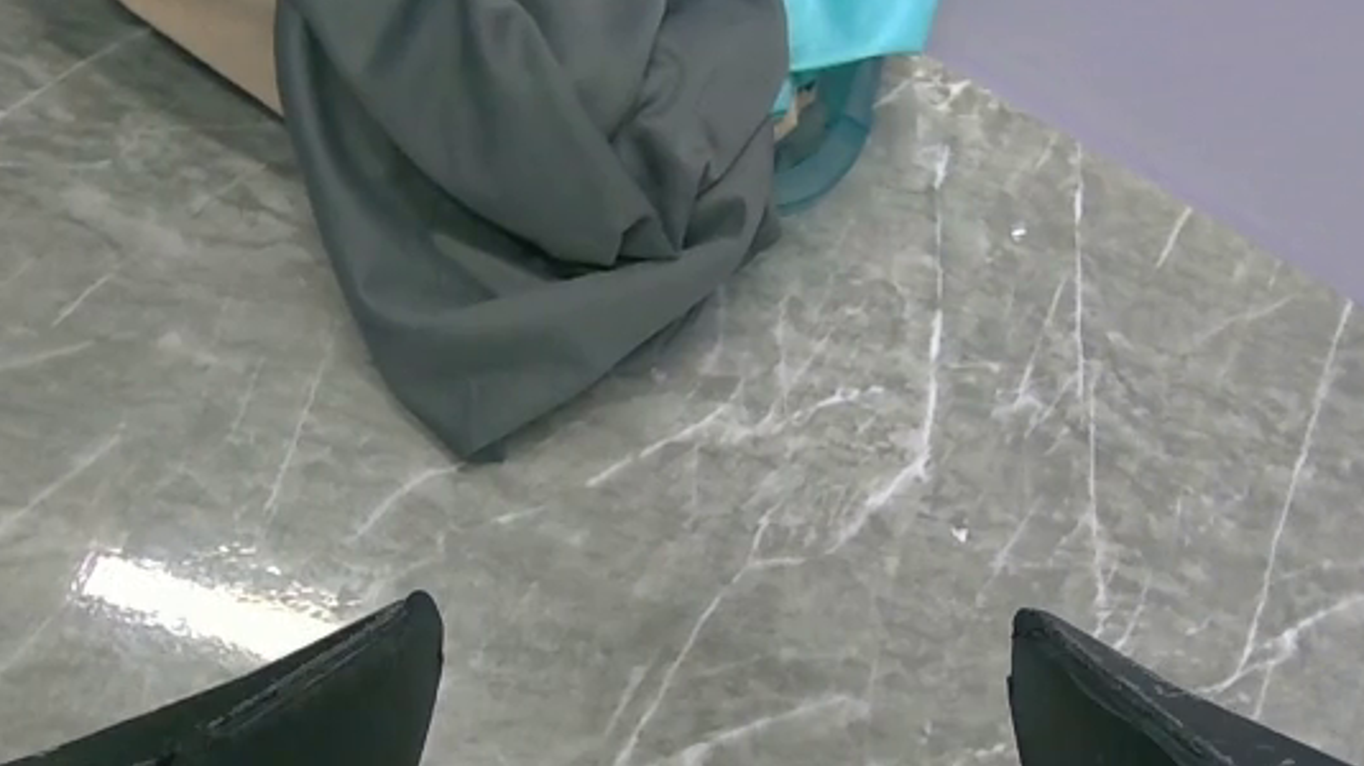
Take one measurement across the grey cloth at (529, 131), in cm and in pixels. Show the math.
Actual span ≈ 18.8 cm
Endpoints: (309, 187), (784, 67)
Span in pixels = √((784 - 309)² + (187 - 67)²) = 490 px
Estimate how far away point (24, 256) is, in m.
0.39
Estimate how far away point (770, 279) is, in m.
0.52
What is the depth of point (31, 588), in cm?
36.0
